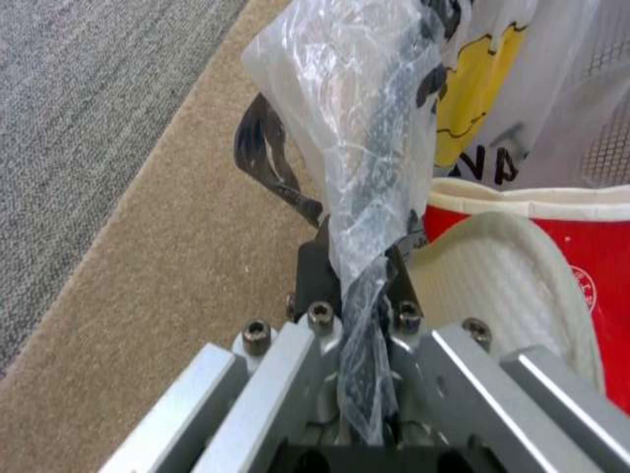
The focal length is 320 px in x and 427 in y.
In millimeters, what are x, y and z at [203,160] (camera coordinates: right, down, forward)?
(-132, -70, 383)

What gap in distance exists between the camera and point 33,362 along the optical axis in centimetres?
27.2

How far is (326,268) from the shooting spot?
4.66 inches

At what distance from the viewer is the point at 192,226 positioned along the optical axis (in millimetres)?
347

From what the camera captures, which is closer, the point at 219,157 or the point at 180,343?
the point at 180,343

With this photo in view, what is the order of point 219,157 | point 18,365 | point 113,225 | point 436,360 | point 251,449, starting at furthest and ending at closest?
point 219,157 → point 113,225 → point 18,365 → point 436,360 → point 251,449

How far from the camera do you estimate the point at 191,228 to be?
346 millimetres

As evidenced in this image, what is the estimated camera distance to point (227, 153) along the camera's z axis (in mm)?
392

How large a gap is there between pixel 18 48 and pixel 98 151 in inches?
6.87

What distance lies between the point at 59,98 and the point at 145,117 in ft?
0.339

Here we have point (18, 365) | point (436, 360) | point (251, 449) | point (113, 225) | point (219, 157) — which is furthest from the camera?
point (219, 157)

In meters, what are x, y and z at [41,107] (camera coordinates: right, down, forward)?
(-0.328, -0.118, 0.379)

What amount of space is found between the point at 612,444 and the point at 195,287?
0.317 meters

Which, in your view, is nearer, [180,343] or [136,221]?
[180,343]

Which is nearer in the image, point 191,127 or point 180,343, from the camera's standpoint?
point 180,343

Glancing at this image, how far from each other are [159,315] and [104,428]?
8.1 centimetres

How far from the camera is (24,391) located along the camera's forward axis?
10.36 inches

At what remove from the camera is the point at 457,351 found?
0.267ft

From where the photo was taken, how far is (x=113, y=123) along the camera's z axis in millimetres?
388

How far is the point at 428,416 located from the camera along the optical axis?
0.308ft

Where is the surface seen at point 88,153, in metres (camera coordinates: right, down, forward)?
(-0.262, -0.074, 0.366)

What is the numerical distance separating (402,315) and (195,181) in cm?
32.2

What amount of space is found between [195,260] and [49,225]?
0.502 feet
